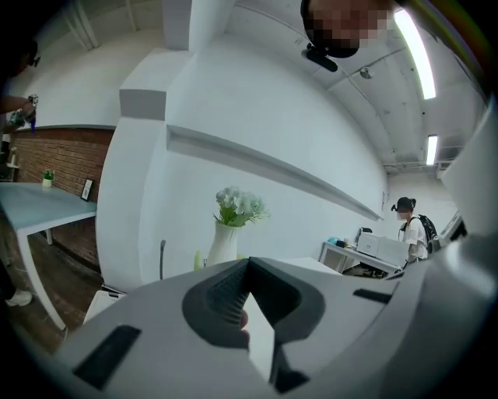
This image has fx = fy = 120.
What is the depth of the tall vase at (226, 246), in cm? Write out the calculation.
Physical size ~ 6.7 cm
Endpoints: (212, 243), (236, 248)
Size in the image = sqrt((236 - 212)**2 + (248 - 243)**2) = 25 px
Distance = focal length * physical size / size in the image = 120 * 6.7 / 25 = 32.2 cm
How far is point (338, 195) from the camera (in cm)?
150.0
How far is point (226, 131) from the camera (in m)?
0.792
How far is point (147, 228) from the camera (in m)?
0.696
